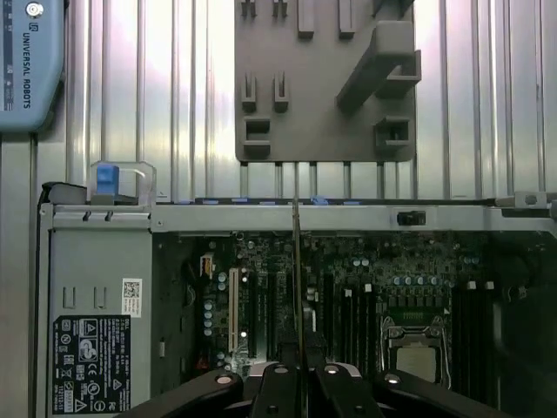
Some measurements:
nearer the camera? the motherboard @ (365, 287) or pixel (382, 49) It's pixel (382, 49).
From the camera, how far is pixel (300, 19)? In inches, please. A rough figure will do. The depth is 15 inches.
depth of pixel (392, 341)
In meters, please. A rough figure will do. Its depth is about 0.37 meters.
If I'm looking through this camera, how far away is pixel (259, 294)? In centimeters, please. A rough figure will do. I'd say 37 centimeters.
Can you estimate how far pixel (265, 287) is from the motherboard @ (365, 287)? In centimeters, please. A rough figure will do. Just about 11 centimeters.
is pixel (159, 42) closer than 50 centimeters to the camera yes
